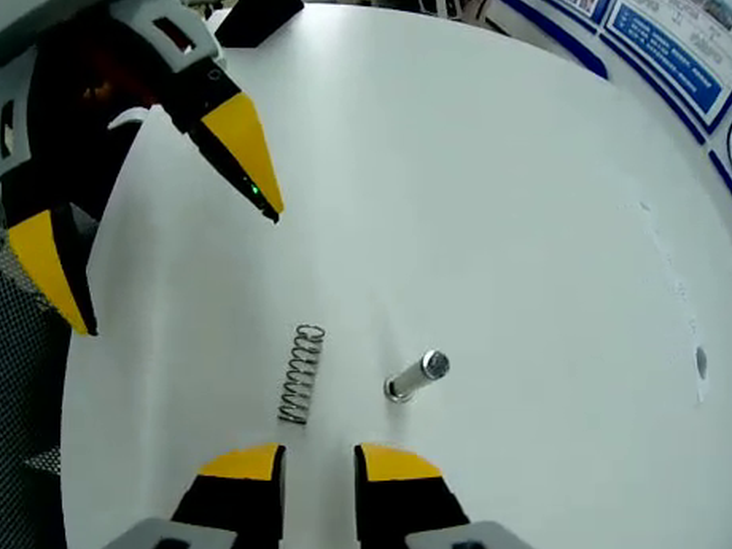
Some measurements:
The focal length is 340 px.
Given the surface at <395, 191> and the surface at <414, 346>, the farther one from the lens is the surface at <395, 191>.
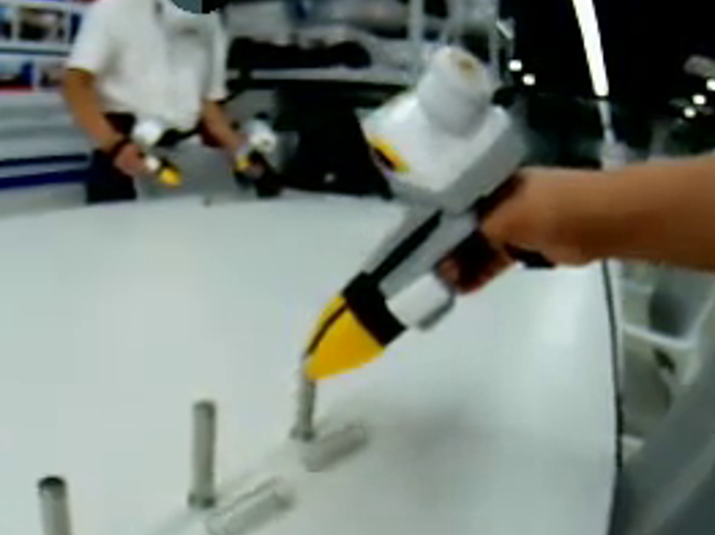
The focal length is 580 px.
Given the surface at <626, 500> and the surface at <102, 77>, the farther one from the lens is the surface at <102, 77>.
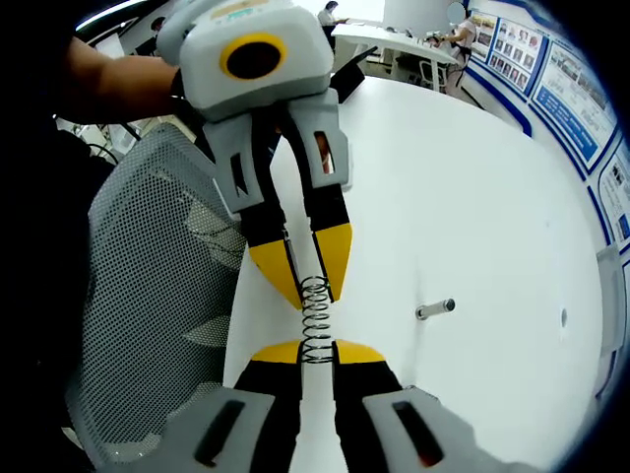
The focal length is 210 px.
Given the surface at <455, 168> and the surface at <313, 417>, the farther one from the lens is the surface at <455, 168>.
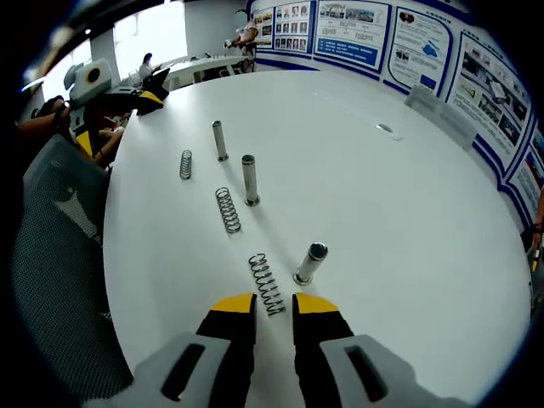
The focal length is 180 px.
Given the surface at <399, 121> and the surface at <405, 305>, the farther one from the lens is the surface at <399, 121>.
